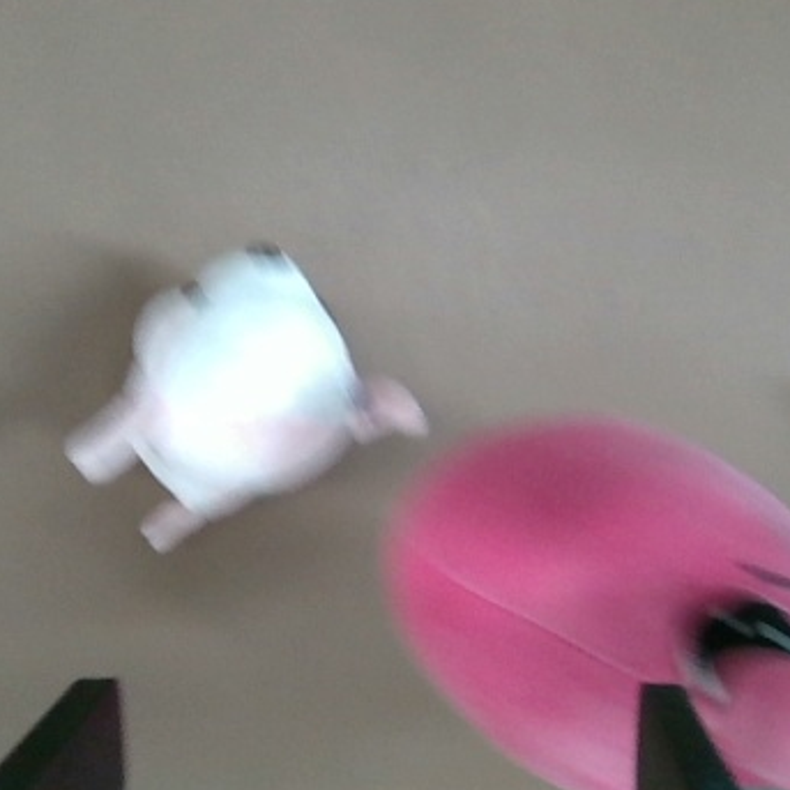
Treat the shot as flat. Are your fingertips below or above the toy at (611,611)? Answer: below
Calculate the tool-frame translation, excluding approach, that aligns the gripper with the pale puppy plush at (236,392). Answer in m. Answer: left 0.076m; up 0.045m
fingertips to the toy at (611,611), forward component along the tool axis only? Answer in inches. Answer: ~6.3in
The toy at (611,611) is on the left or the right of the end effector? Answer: right
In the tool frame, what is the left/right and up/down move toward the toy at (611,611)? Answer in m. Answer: right 0.074m; down 0.030m
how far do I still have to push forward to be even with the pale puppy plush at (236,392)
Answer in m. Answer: ~0.227m
